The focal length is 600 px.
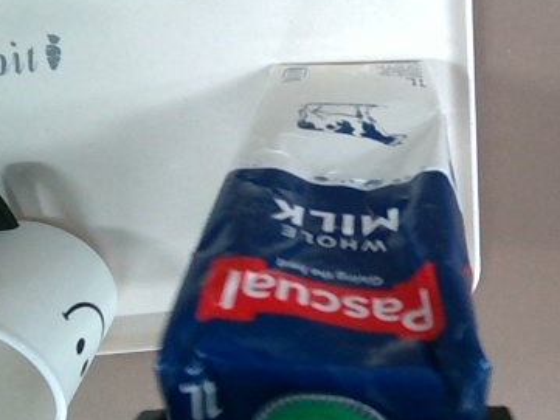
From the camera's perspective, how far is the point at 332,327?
0.13 meters

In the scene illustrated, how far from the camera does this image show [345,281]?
0.15 m

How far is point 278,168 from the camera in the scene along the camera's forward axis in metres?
0.19

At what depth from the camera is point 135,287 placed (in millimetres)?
359

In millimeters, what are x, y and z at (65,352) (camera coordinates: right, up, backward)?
(-97, -66, -292)

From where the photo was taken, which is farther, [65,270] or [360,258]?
[65,270]

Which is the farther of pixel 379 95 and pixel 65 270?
pixel 65 270

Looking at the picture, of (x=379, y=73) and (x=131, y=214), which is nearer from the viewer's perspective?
(x=379, y=73)

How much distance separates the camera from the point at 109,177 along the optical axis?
1.070ft

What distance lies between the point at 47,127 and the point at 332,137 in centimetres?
17.1

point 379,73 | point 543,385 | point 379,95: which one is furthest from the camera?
point 543,385

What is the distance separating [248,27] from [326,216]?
0.14m

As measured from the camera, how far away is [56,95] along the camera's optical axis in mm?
307

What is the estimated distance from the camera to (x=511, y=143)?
295 mm

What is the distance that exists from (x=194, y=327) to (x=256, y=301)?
15 mm

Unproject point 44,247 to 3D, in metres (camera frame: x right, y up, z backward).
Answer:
(-0.116, -0.019, -0.318)

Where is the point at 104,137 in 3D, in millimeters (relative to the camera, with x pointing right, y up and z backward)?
(-87, 37, -315)

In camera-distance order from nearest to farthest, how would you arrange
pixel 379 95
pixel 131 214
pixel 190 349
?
pixel 190 349 → pixel 379 95 → pixel 131 214

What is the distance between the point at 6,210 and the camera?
12.67 inches

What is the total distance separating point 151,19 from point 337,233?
6.64 inches

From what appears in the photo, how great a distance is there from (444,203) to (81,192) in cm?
22.0

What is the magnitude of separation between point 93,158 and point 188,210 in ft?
0.18

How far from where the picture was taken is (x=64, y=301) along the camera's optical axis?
0.30m
